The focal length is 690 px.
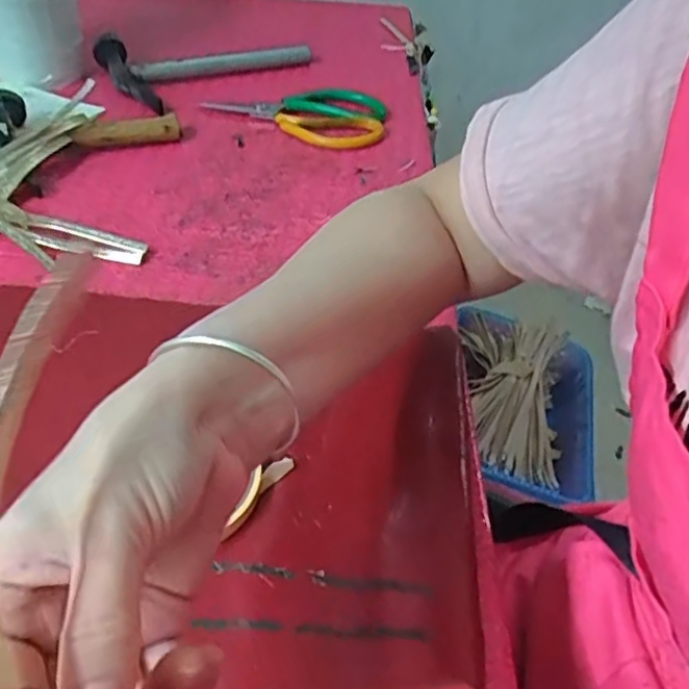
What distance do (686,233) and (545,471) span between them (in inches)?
36.46

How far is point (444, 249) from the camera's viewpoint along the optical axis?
34.1cm

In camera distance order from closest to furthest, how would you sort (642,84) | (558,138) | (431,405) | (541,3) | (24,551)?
(24,551) → (642,84) → (558,138) → (431,405) → (541,3)

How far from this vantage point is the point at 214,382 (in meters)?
0.224

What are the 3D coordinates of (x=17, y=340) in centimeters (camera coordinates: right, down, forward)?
(-7.9, -0.1, 16.6)

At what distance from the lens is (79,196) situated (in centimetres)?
55.7

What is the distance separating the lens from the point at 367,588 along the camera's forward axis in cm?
31.7

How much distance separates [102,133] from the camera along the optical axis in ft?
1.988

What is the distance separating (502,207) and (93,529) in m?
0.219

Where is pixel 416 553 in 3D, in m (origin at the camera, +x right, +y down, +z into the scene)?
(0.035, 0.100, 0.329)

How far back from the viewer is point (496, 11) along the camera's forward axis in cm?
143.5

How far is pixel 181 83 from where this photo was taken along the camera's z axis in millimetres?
698

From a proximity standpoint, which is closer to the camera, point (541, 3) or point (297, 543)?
point (297, 543)

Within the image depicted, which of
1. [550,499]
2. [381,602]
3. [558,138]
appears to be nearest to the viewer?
[558,138]

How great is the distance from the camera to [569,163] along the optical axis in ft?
0.915

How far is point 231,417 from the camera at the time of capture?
0.734ft

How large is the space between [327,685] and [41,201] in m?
0.439

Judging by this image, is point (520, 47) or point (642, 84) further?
point (520, 47)

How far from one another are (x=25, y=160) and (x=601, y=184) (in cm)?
47.3

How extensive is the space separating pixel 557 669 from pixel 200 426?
298 millimetres

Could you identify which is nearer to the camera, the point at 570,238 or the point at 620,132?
the point at 620,132

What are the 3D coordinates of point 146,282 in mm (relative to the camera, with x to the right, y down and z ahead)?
(-142, -44, 493)

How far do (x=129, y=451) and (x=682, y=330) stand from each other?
0.673ft
